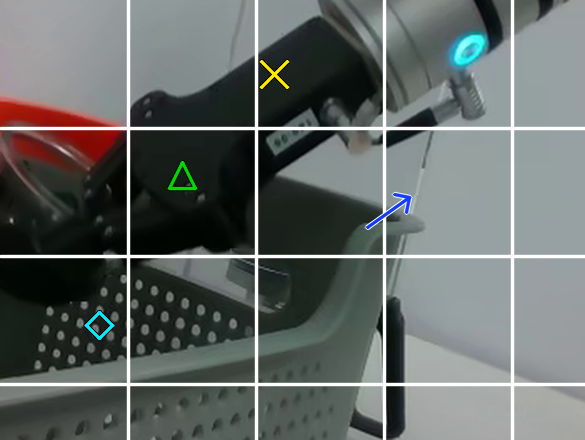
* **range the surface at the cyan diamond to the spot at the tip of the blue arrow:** 23.4 inches.
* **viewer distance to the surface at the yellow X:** 16.2 inches.
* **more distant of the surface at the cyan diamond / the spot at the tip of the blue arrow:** The spot at the tip of the blue arrow.
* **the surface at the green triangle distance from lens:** 16.0 inches.
